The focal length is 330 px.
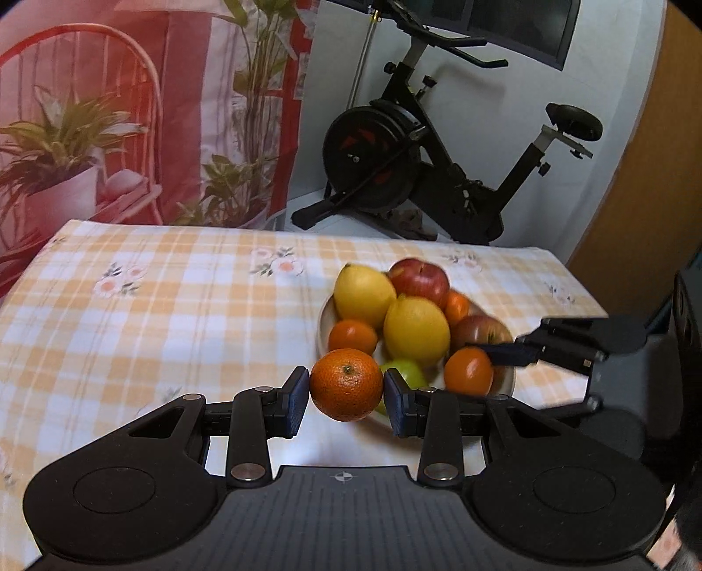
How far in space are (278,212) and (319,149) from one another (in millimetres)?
610

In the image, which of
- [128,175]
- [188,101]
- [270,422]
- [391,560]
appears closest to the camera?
[391,560]

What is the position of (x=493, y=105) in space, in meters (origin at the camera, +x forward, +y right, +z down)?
(1.109, 0.636, -0.811)

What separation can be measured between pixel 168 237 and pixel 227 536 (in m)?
0.418

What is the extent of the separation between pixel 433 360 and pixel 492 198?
1006mm

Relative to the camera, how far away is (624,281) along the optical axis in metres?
0.641

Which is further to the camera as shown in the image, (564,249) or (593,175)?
(564,249)

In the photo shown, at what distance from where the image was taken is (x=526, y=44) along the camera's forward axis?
3.084ft

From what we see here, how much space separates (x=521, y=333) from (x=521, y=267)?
17.7 cm

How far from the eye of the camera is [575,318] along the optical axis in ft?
0.653

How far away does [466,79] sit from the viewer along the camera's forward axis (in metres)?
1.117

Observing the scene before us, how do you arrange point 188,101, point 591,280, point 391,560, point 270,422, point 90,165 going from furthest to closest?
point 591,280
point 188,101
point 90,165
point 270,422
point 391,560

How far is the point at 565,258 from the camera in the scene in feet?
3.973

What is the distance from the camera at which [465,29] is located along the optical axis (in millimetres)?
1053

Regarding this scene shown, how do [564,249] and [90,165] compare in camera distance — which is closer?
[90,165]

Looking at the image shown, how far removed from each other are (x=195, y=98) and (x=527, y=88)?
1.236 meters

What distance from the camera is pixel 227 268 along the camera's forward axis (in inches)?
14.09

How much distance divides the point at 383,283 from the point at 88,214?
1.634 feet

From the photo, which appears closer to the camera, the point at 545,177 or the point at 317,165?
the point at 545,177

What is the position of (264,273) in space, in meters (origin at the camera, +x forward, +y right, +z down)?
(0.363, -0.089, -0.027)

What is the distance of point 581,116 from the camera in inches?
26.43

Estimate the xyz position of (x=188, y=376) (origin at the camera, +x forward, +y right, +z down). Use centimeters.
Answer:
(24.6, -12.9, 6.5)

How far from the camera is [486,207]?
3.596ft
